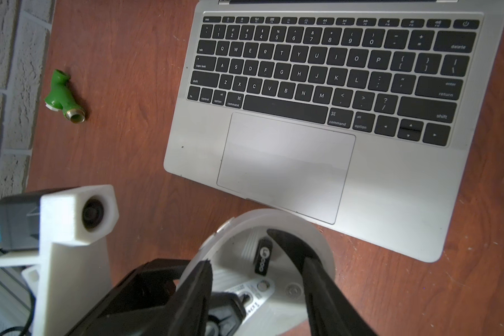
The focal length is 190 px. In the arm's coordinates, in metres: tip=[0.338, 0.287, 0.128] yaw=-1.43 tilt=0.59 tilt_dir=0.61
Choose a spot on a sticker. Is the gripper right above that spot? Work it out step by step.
Sticker: at (252, 293)
Going straight down, the gripper lands at: (261, 269)
Error right in the image ≈ -0.006 m
Error up in the image ≈ -0.014 m
Image right, in the arm's axes = (cos(yaw), sin(yaw)) = (cos(-1.43), sin(-1.43)) = (0.140, -0.990)
Image up, in the arm's axes = (-sin(yaw), cos(yaw)) = (0.990, 0.140)
Move = error right × image right + error up × image up = -0.006 × (0.140, -0.990) + (-0.014) × (0.990, 0.140) = (-0.015, 0.004) m
New position = tip + move = (0.338, 0.287) + (-0.015, 0.004) = (0.323, 0.291) m
Length of the move = √((-0.015)² + 0.004²) = 0.016 m
Lined up (within 0.02 m)? 0.016 < 0.02, so yes
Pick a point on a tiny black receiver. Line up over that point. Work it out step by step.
Tiny black receiver: at (263, 256)
Going straight down, the gripper lands at: (261, 269)
Error right in the image ≈ 0.001 m
Error up in the image ≈ 0.007 m
Image right, in the arm's axes = (cos(yaw), sin(yaw)) = (cos(-1.43), sin(-1.43)) = (0.140, -0.990)
Image up, in the arm's axes = (-sin(yaw), cos(yaw)) = (0.990, 0.140)
Move = error right × image right + error up × image up = 0.001 × (0.140, -0.990) + 0.007 × (0.990, 0.140) = (0.007, 0.000) m
New position = tip + move = (0.338, 0.287) + (0.007, 0.000) = (0.345, 0.287) m
Length of the move = √(0.007² + 0.000²) = 0.007 m
Lined up to begin with (within 0.02 m)? 0.007 < 0.02, so yes
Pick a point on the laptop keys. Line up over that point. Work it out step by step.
Laptop keys: at (319, 73)
Going straight down, the gripper lands at: (261, 269)
Error right in the image ≈ 0.031 m
Error up in the image ≈ 0.146 m
Image right, in the arm's axes = (cos(yaw), sin(yaw)) = (cos(-1.43), sin(-1.43)) = (0.140, -0.990)
Image up, in the arm's axes = (-sin(yaw), cos(yaw)) = (0.990, 0.140)
Move = error right × image right + error up × image up = 0.031 × (0.140, -0.990) + 0.146 × (0.990, 0.140) = (0.149, -0.010) m
New position = tip + move = (0.338, 0.287) + (0.149, -0.010) = (0.487, 0.277) m
Length of the move = √(0.149² + (-0.010)²) = 0.149 m
Lined up to begin with (within 0.02 m)? 0.149 ≥ 0.02, so no
